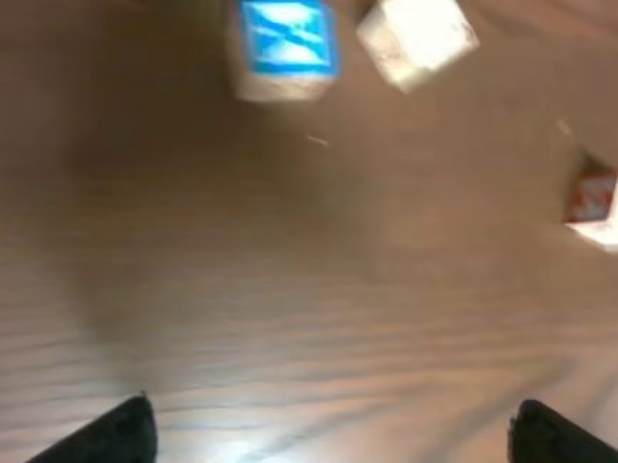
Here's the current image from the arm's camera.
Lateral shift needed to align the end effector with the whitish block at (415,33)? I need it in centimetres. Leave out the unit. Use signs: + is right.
3.5
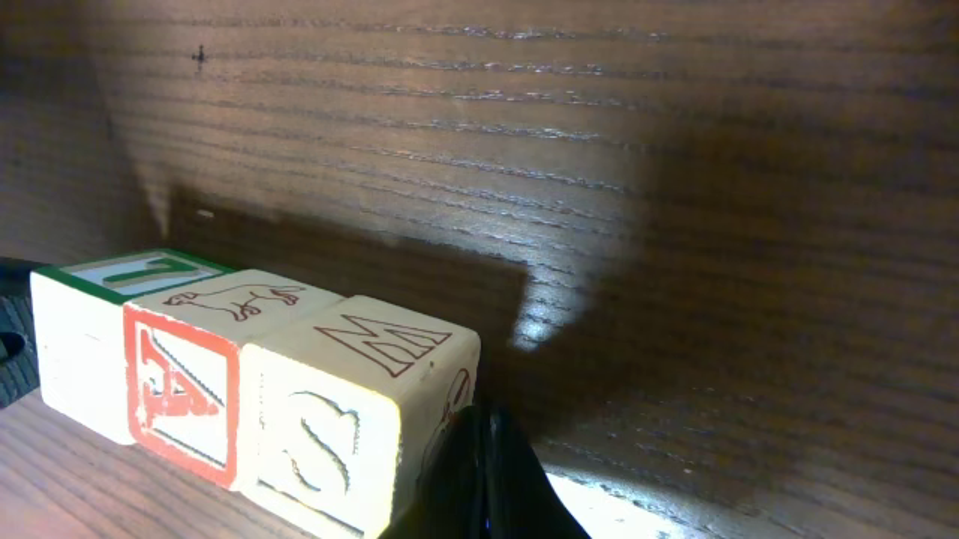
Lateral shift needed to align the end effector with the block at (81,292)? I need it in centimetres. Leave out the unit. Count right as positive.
-7.8
